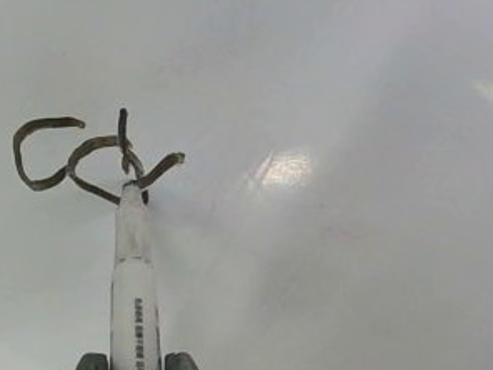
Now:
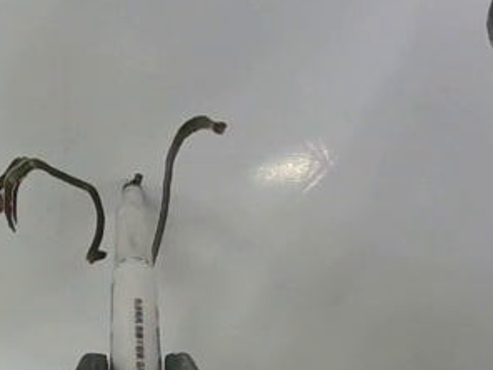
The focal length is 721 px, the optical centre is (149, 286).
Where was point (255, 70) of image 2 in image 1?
[454, 69]
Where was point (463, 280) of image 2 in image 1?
out of view
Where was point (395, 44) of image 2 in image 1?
out of view
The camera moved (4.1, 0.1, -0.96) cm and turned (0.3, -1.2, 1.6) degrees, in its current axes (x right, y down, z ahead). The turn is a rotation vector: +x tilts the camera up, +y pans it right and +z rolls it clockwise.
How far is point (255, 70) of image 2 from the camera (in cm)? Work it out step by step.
Same point in image 1: (454, 69)
Lens distortion: small
Corrected for the turn = (454, 69) rotated by (-0.3, 1.2, -1.6) degrees = (465, 62)
Parallax in x = 465 - 255 = 210 px
Pixels from centre = 465 - 149 = 316 px
Depth = (focal length · move right - pixels from centre · move ahead) / parallax = (721 · 4.1 - 316 · (-0.96)) / 210 = (2956.1 - (-303.36)) / 210 = 3259.46 / 210 = 15.5 cm
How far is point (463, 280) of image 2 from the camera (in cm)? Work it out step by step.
Same point in image 1: out of view, so can't triangulate
Depth by eye ≈ 17.3 cm
